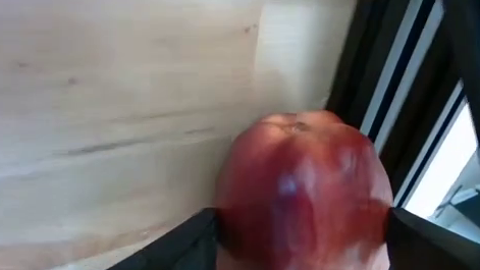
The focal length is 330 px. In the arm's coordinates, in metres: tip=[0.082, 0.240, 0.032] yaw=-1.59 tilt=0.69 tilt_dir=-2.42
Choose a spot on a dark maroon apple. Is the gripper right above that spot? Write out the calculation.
Dark maroon apple: pixel (304, 202)
Going straight down, the gripper lands at: (310, 228)
Offset right in the image ≈ -0.005 m
Offset up in the image ≈ 0.020 m
Image right, in the arm's axes = (cos(yaw), sin(yaw)) = (cos(-1.59), sin(-1.59)) = (-0.019, -1.000)
Image up, in the arm's axes = (-sin(yaw), cos(yaw)) = (1.000, -0.019)
Move = offset right * image right + offset up * image up = -0.005 * (-0.019, -1.000) + 0.020 * (1.000, -0.019) = (0.020, 0.005) m
Goal = tip + move = (0.082, 0.240) + (0.020, 0.005) = (0.102, 0.245) m
Length of the move = sqrt(0.020^2 + 0.005^2) = 0.021 m
Lined up (within 0.02 m)? 0.021 >= 0.02, so no
